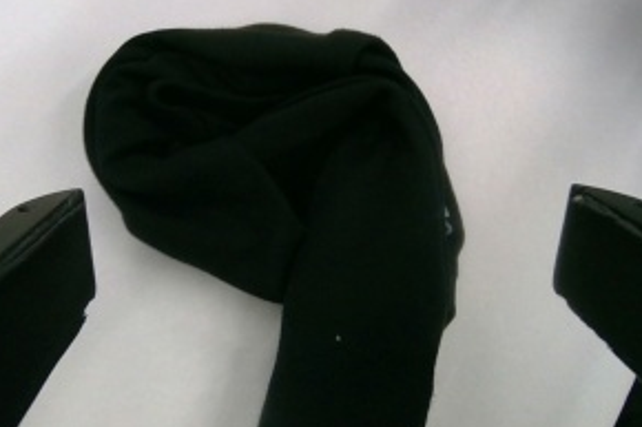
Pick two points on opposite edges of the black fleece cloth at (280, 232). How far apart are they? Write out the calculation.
Physical size ≈ 17.1 cm
Edges: (133, 232), (461, 232)
Size in pixels = 461 − 133 = 328 px
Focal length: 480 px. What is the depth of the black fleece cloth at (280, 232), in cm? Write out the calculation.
Distance = focal length × physical size ÷ size in pixels = 480 × 17.1 ÷ 328 = 25.0 cm
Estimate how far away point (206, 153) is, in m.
0.224
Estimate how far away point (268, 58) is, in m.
0.243
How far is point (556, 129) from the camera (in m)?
0.287
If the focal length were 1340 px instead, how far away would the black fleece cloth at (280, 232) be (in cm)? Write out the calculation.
Distance = focal length × physical size ÷ size in pixels = 1340 × 17.1 ÷ 328 = 69.9 cm
